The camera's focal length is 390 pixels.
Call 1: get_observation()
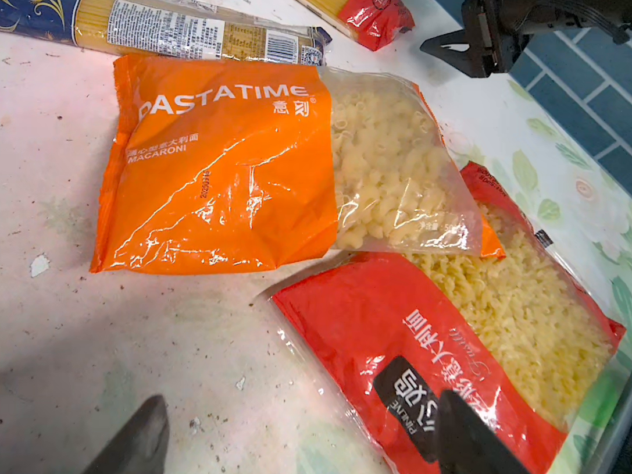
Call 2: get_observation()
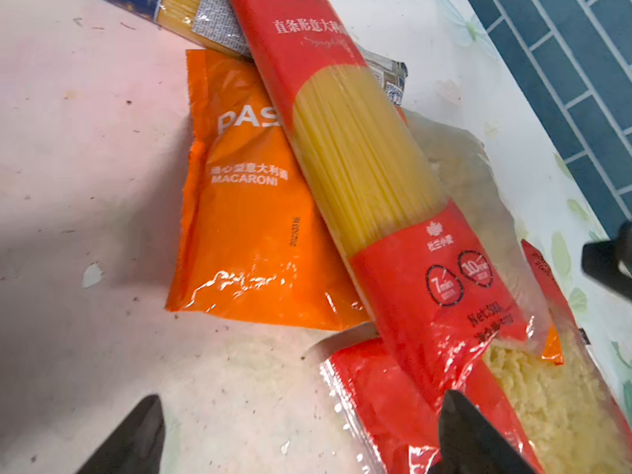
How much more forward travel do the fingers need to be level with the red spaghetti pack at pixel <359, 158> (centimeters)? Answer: ~14.3 centimetres
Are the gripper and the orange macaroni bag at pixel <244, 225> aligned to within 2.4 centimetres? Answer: no
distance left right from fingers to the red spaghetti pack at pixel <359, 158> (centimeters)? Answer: right: 3.7 centimetres
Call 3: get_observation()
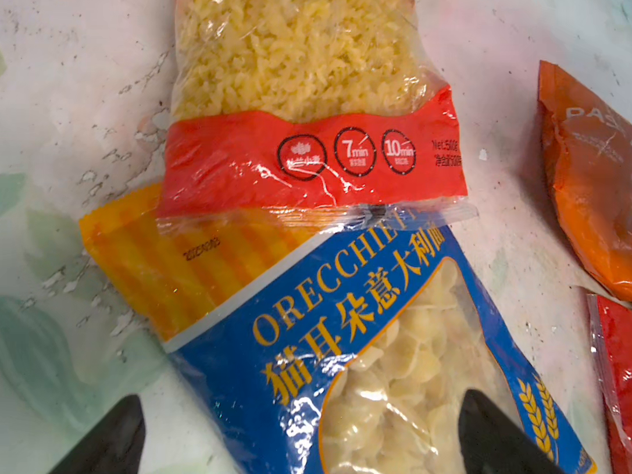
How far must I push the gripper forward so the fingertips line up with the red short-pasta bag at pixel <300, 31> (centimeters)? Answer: ~14.0 centimetres
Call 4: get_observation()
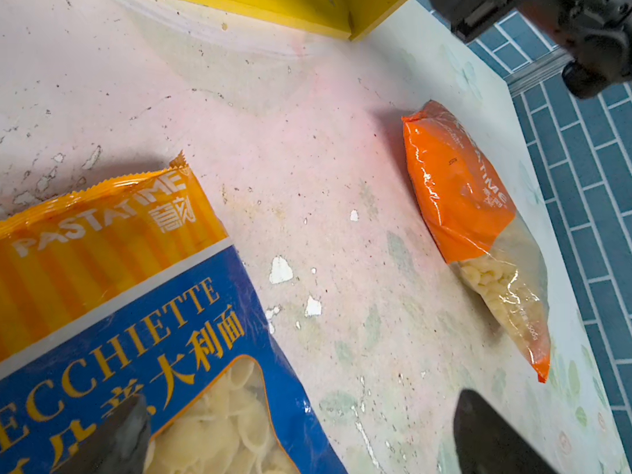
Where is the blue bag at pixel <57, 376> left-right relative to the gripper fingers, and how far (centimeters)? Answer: left: 8.3 centimetres
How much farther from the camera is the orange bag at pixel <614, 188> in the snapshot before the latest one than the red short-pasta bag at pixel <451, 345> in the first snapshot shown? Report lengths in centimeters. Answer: 7.8 centimetres
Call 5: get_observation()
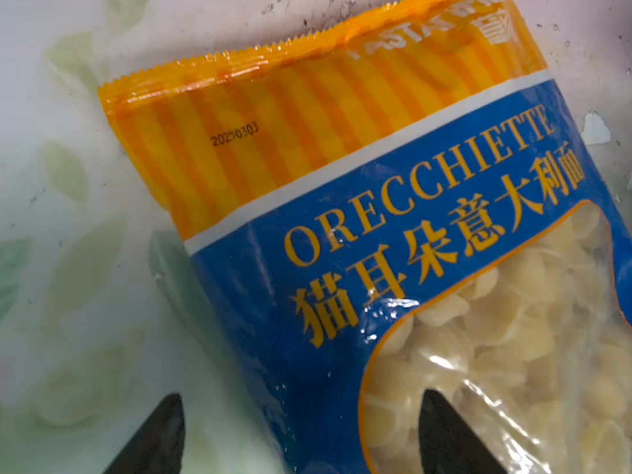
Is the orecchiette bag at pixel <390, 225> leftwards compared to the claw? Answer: no
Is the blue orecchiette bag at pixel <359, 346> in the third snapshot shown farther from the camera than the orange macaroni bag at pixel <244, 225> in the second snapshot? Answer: no
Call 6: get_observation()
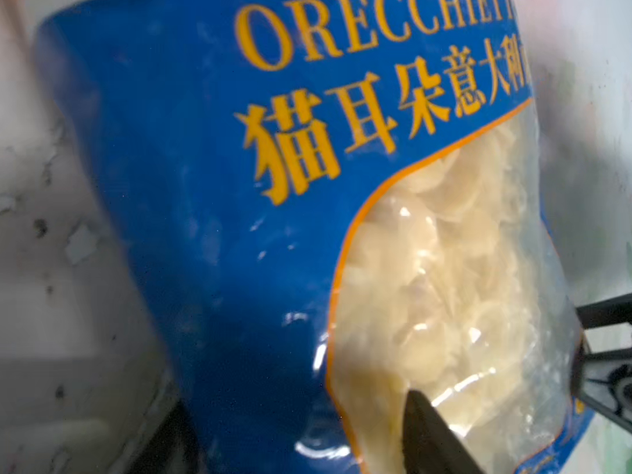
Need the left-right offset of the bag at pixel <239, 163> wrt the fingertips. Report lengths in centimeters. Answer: left: 1.1 centimetres
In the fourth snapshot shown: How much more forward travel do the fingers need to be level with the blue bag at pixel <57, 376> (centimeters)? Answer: ~3.3 centimetres
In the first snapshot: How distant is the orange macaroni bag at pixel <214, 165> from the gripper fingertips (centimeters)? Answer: ~17.6 centimetres
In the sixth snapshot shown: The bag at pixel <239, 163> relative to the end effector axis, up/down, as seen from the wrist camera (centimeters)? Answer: up: 5.7 centimetres
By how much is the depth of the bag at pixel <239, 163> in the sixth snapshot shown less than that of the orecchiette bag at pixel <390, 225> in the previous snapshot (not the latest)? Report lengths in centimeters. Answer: 4.9 centimetres
